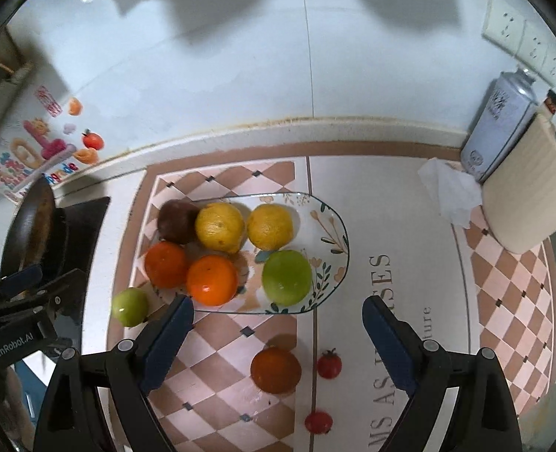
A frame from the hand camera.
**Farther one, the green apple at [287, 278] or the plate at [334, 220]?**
the plate

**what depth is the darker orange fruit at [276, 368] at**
19.6 cm

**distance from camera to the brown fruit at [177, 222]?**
26.5 cm

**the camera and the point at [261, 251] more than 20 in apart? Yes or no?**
no

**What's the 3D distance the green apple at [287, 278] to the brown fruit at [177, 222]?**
15.1 cm

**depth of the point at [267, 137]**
37.0 cm

